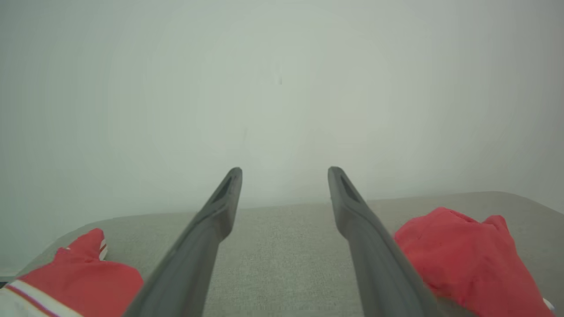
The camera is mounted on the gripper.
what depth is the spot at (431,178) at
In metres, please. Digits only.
0.687
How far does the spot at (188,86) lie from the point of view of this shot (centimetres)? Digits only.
49.1
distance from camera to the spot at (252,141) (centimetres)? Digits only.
56.0
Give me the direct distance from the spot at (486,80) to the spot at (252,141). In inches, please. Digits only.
27.7
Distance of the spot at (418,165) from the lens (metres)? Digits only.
0.661
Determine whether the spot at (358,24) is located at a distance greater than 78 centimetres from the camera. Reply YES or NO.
NO
